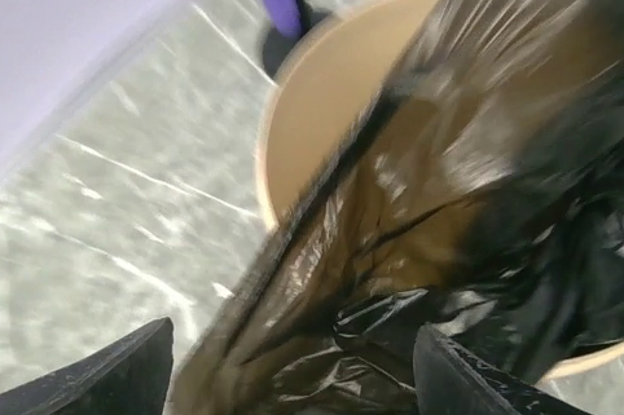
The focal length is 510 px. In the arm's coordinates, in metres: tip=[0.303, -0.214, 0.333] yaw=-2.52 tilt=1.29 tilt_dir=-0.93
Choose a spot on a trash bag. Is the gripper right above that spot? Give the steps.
Trash bag: at (519, 201)
Where the gripper would land: (293, 335)
Error right in the picture ~ 0.069 m
Error up in the picture ~ 0.039 m
Picture right, in the arm's axes = (cos(yaw), sin(yaw)) = (cos(-2.52), sin(-2.52)) = (-0.813, -0.582)
Picture up, in the arm's axes = (-sin(yaw), cos(yaw)) = (0.582, -0.813)
Move = error right * picture right + error up * picture up = 0.069 * (-0.813, -0.582) + 0.039 * (0.582, -0.813) = (-0.033, -0.072) m
Target = tip + move = (0.303, -0.214) + (-0.033, -0.072) = (0.270, -0.286) m
Distance to move = sqrt((-0.033)**2 + (-0.072)**2) = 0.079 m
Lined up (within 0.02 m)? 0.079 >= 0.02, so no
